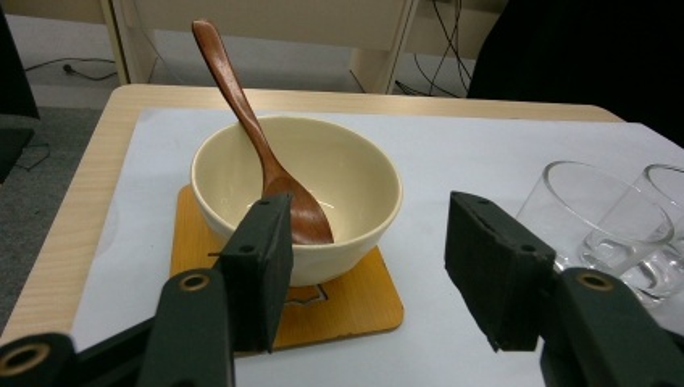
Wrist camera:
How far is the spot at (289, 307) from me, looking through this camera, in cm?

about 20.9 centimeters

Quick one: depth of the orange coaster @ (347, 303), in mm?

about 217 millimeters

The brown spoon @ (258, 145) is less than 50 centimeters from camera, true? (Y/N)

Y

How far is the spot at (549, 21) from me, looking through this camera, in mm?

about 1324 millimeters

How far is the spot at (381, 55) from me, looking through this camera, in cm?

about 183.4 centimeters

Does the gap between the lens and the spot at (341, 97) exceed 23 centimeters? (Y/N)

Y

